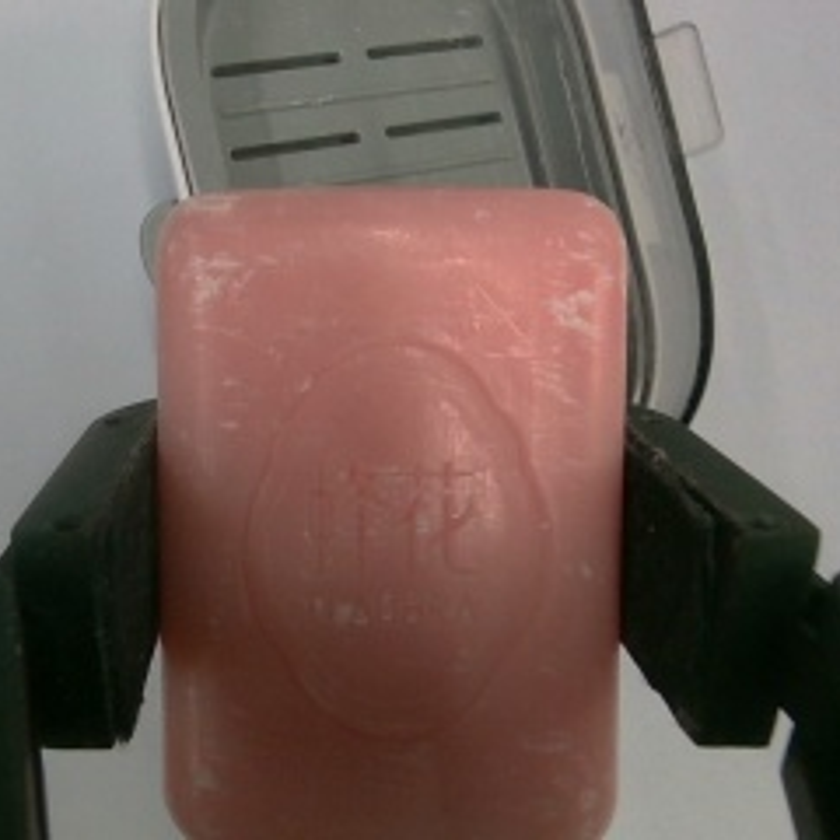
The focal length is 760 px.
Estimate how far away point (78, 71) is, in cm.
19.0
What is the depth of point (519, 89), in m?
0.18
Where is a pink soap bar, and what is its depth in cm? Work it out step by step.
Position in the image: (393, 323)
Opposite edges: (162, 514), (617, 514)
Apparent size = 617 - 162 = 455 px
Physical size ≈ 4.4 cm
Depth = focal length * physical size / apparent size = 760 * 4.4 / 455 = 7.3 cm
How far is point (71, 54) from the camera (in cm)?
19.0
